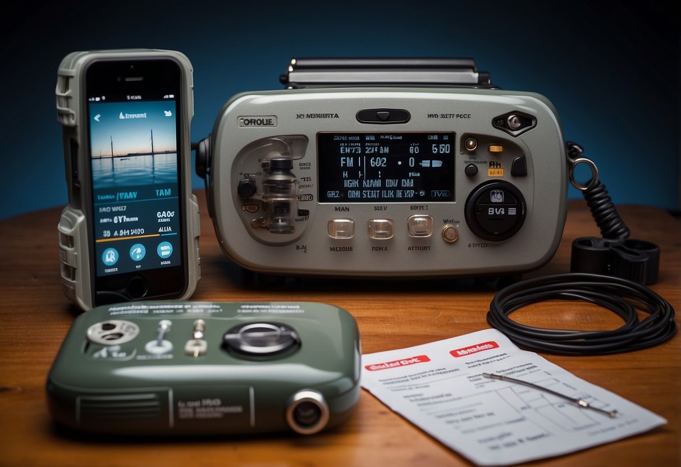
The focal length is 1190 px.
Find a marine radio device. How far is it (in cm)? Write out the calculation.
Pixel: (387, 173)
Endpoints: (197, 170), (567, 178)
Span in pixels = sqrt((567 - 197)^2 + (178 - 170)^2) = 370 px
Actual span ≈ 21.1 cm
Depth = focal length * actual span / span in pixels = 1190 * 21.1 / 370 = 67.9 cm
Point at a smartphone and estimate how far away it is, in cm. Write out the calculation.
Pixel: (128, 178)
Endpoints: (124, 51), (130, 298)
Span in pixels = sqrt((130 - 124)^2 + (298 - 51)^2) = 247 px
Actual span ≈ 13.2 cm
Depth = focal length * actual span / span in pixels = 1190 * 13.2 / 247 = 63.6 cm
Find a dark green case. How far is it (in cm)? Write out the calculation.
Pixel: (208, 369)
Endpoints: (50, 374), (357, 364)
Span in pixels = sqrt((357 - 50)^2 + (374 - 364)^2) = 307 px
Actual span ≈ 13.5 cm
Depth = focal length * actual span / span in pixels = 1190 * 13.5 / 307 = 52.3 cm
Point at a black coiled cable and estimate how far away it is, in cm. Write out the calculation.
Pixel: (593, 294)
Endpoints: (489, 309), (673, 319)
Span in pixels = sqrt((673 - 489)^2 + (319 - 309)^2) = 184 px
Actual span ≈ 10.0 cm
Depth = focal length * actual span / span in pixels = 1190 * 10.0 / 184 = 64.7 cm
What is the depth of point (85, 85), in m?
0.616
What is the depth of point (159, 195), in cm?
65.0
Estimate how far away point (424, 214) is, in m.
0.682
